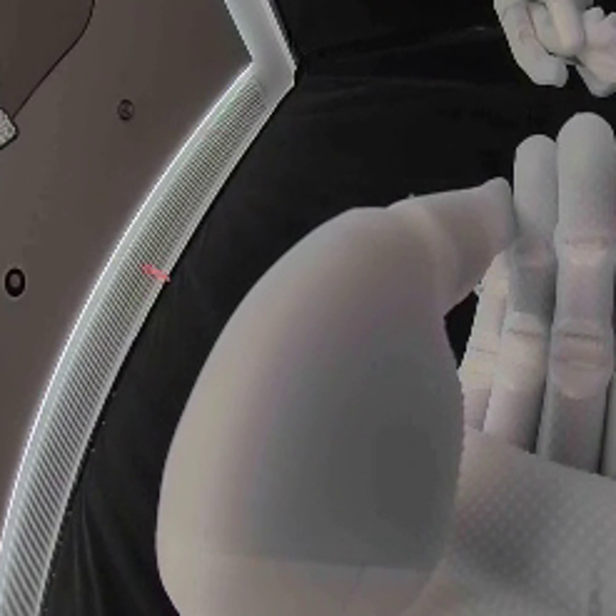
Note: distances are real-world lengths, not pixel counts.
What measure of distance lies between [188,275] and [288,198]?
1.461 ft

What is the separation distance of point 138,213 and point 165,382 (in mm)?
501

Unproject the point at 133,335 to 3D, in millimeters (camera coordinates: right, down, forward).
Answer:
(-681, 91, 1266)

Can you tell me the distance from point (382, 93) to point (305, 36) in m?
0.562

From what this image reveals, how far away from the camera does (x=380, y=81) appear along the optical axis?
1.190m

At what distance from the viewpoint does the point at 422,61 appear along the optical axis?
107.7 centimetres

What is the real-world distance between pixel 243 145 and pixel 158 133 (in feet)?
1.289

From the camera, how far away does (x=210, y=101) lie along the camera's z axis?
1.297 m

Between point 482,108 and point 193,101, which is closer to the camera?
point 482,108

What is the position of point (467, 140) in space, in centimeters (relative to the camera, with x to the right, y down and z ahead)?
(44.2, -38.7, 83.8)

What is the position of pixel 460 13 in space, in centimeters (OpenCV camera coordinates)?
(50.7, -87.5, 95.8)

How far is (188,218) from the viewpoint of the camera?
134.5 cm

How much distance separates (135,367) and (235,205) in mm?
610

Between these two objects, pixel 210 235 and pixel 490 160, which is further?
pixel 210 235

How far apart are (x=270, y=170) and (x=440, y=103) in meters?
0.663

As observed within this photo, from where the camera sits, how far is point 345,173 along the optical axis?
1.048 metres

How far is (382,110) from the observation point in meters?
1.093

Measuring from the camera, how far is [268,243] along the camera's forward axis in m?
1.100

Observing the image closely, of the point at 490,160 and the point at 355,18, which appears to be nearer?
the point at 490,160

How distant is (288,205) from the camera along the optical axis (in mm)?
1127

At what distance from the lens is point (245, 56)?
1.349 m
